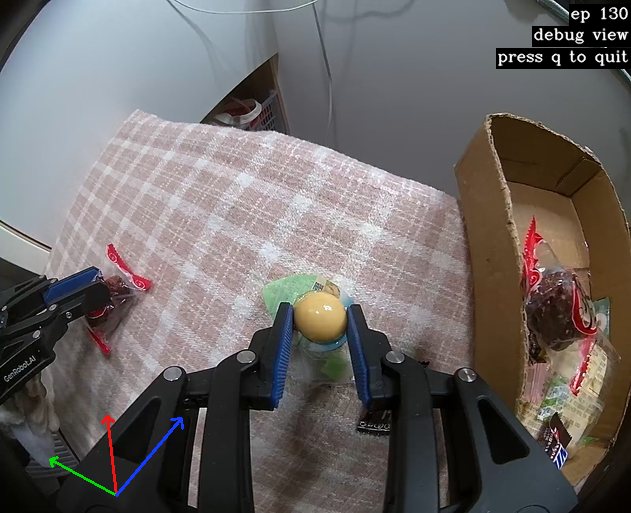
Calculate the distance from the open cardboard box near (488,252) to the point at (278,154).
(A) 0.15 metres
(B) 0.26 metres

(A) 0.15 metres

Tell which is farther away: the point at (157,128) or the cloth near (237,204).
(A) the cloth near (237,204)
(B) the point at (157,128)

(B) the point at (157,128)

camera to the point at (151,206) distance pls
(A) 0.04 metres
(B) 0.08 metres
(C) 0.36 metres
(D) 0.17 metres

(D) 0.17 metres

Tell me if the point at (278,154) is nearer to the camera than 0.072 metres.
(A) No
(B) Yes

(A) No

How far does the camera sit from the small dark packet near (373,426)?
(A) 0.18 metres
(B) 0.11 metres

(B) 0.11 metres

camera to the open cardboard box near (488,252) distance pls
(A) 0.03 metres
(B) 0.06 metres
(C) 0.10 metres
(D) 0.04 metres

(C) 0.10 metres

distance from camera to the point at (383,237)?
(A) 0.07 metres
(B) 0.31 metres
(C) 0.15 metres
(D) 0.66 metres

(C) 0.15 metres

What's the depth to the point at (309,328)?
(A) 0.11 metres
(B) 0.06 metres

(A) 0.11 metres

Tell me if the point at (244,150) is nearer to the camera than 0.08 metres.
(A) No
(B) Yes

(A) No

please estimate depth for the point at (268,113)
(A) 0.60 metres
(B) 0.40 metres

(A) 0.60 metres

